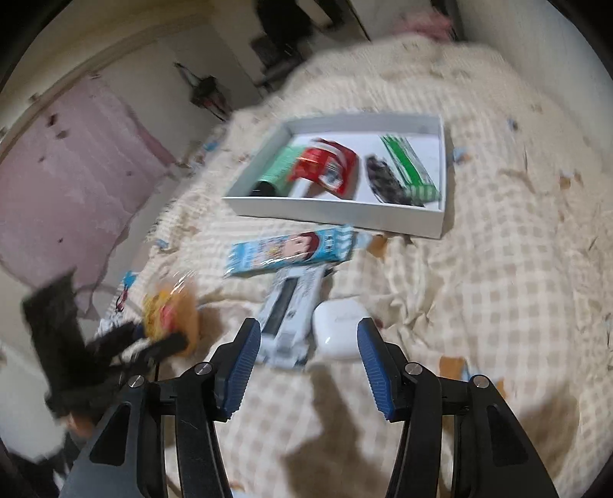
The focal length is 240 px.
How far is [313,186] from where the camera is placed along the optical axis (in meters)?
0.293

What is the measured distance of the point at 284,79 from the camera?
6.048ft

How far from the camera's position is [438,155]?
0.827ft

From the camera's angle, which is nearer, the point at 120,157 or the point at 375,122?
the point at 375,122

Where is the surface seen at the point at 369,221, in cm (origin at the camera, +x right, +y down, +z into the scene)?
(5.8, -3.9, 22.1)

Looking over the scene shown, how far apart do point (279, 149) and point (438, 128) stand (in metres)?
0.255

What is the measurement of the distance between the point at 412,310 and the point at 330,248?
8.9 centimetres

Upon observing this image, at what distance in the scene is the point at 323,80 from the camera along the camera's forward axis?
0.410 m

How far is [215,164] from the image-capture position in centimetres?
81.1

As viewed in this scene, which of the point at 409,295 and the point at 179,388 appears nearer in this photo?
the point at 179,388

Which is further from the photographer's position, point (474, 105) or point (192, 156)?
point (192, 156)

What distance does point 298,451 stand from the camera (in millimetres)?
106

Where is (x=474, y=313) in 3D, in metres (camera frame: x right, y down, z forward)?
(0.110, 0.034, 0.127)

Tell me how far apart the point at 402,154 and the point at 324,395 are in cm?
26.7

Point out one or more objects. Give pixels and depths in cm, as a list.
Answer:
- white earbud case [341, 330]: 15.6 cm

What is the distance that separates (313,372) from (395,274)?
0.351 ft

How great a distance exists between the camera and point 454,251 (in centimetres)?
16.8

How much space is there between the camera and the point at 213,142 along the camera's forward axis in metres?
1.376
